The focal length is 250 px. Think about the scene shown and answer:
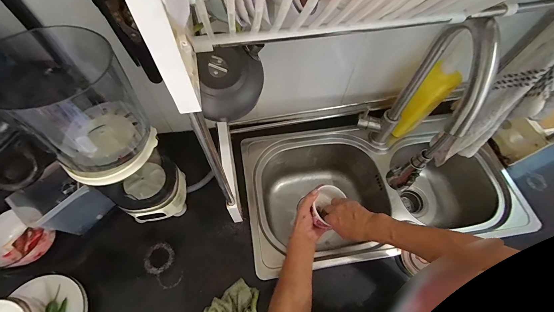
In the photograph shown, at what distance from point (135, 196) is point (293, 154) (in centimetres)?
48.9

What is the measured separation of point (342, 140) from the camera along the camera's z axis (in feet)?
2.496

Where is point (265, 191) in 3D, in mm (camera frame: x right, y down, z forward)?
(-36, 118, 834)

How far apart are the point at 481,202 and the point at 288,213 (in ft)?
1.943

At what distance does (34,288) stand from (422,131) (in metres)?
1.052

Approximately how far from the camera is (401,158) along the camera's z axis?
833mm

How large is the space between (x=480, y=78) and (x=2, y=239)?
928 millimetres

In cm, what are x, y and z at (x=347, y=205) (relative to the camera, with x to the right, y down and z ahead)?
(14.4, 10.0, 51.7)

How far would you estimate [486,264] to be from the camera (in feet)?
1.252

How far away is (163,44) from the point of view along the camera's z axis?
0.583 feet

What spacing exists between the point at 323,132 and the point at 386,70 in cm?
23.7

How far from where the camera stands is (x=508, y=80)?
0.480 m

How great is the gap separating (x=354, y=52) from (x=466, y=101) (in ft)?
1.345

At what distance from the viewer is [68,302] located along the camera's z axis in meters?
0.534

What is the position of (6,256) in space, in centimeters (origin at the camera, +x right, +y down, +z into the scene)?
(-57.4, 21.3, 53.7)

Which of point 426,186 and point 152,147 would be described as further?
point 426,186

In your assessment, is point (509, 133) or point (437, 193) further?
point (437, 193)

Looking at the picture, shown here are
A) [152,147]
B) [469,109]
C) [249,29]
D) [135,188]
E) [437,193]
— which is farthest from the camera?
[437,193]

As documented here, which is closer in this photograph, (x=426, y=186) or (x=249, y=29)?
(x=249, y=29)

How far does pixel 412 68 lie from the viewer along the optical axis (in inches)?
25.56

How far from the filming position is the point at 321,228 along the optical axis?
609mm

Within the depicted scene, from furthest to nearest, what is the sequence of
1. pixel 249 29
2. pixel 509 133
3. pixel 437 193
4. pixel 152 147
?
1. pixel 437 193
2. pixel 509 133
3. pixel 152 147
4. pixel 249 29

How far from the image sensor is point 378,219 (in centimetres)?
47.7
